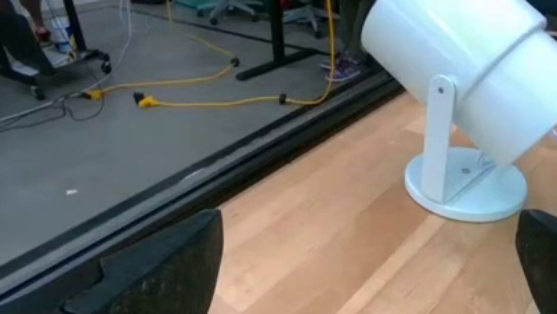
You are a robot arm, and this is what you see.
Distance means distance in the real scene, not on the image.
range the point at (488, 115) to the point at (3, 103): 122.1 inches.
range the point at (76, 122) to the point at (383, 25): 98.2 inches.
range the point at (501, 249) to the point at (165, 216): 10.1 inches.
